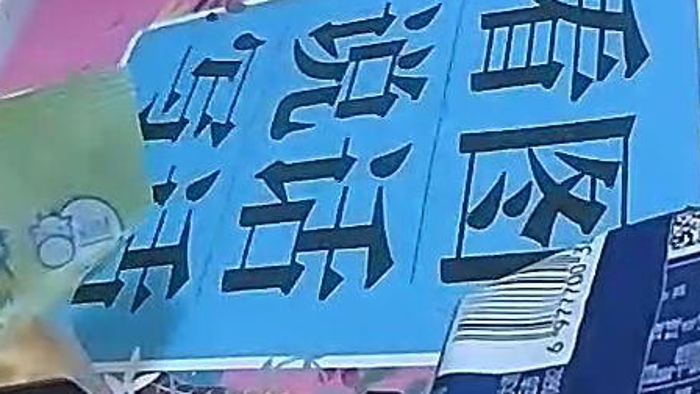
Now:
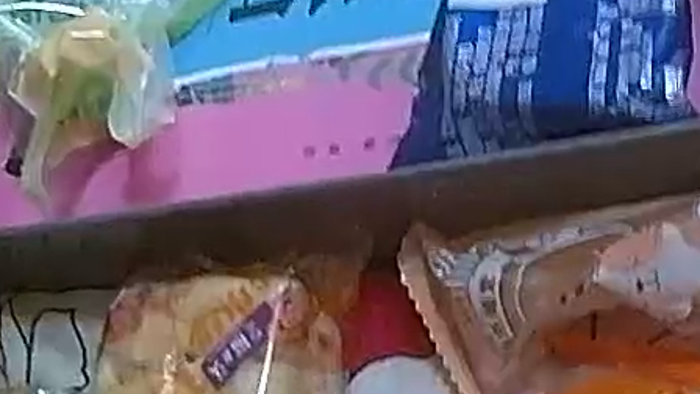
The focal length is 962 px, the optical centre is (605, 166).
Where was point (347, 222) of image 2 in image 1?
out of view
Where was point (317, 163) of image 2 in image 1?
out of view
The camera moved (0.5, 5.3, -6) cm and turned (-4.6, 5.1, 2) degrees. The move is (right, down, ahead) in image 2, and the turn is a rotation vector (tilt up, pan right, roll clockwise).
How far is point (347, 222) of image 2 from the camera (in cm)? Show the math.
Match in image 1: out of view, so can't triangulate
Depth by eye ≈ 17.8 cm
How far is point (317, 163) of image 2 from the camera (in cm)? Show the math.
Match in image 1: out of view, so can't triangulate
Depth by eye ≈ 21.2 cm
